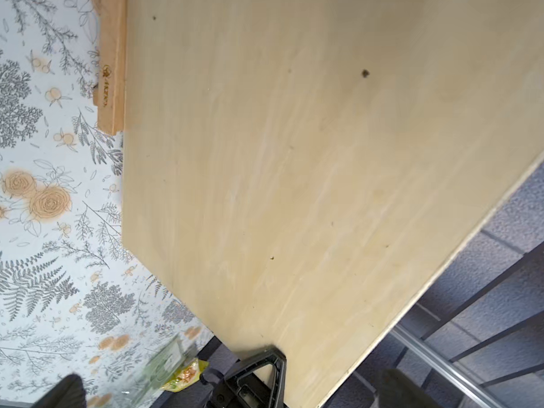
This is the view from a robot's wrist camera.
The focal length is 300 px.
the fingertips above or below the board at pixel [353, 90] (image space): below
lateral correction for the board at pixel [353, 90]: right
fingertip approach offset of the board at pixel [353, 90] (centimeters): 11.7
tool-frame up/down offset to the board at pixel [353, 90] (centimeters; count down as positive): -6.9
